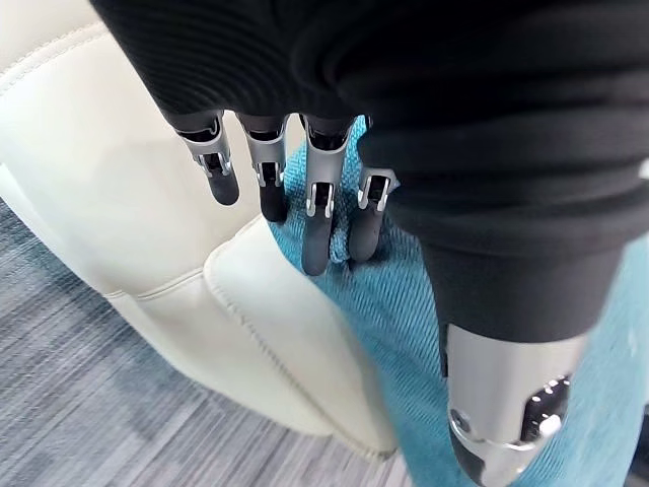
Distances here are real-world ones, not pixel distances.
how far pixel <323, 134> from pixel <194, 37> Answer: 0.055m
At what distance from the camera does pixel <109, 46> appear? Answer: 0.189m
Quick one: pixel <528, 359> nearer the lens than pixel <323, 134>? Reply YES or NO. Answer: YES
